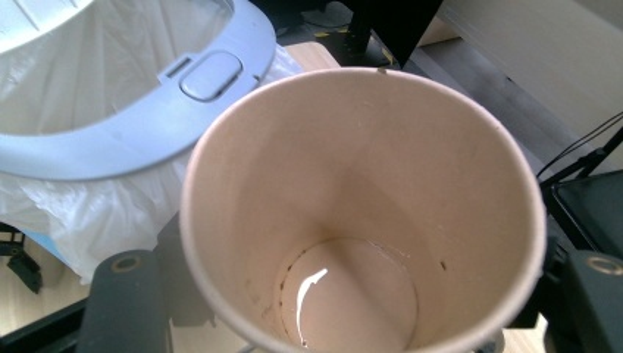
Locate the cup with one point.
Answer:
(382, 169)

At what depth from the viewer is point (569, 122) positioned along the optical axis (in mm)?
1304

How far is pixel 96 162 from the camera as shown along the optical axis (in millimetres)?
141

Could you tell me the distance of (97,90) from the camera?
30.6cm

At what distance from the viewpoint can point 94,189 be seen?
144 millimetres

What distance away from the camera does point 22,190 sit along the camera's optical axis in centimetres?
14.9

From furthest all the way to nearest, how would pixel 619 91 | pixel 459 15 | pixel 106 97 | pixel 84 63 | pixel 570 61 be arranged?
pixel 459 15, pixel 570 61, pixel 619 91, pixel 106 97, pixel 84 63

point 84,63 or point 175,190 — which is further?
point 84,63

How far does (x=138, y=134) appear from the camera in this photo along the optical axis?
149 millimetres

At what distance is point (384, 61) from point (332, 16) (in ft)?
1.249

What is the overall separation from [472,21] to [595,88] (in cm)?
59.6

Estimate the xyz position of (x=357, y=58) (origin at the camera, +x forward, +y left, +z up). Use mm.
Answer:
(1713, -252, 633)

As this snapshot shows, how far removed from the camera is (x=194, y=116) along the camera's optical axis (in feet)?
0.530

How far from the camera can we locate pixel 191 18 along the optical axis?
267mm

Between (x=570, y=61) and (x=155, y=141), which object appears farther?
(x=570, y=61)

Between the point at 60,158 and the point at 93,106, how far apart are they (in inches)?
8.26

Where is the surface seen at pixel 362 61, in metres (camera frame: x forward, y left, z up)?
(1.704, -0.274, 0.613)

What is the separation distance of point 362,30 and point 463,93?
25.04 inches
